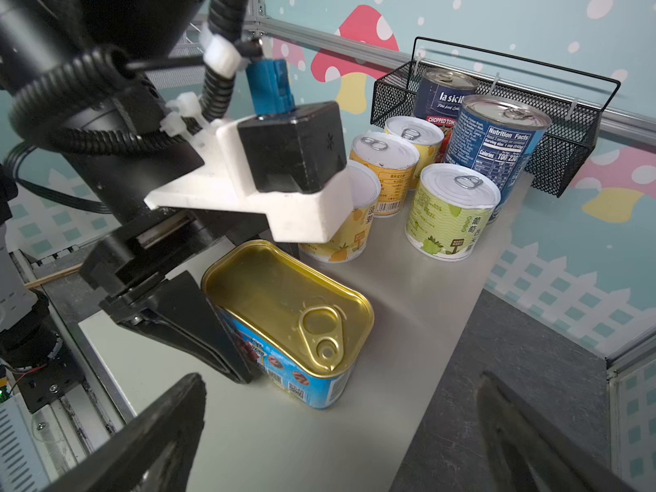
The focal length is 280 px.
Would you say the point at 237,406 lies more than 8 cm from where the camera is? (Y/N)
Y.
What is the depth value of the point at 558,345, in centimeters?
62.4 cm.
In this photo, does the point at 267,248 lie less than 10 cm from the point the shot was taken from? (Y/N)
N.
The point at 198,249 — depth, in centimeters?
15.0 cm.
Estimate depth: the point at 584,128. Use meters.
0.456 m.
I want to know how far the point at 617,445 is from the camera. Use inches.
20.4 in.
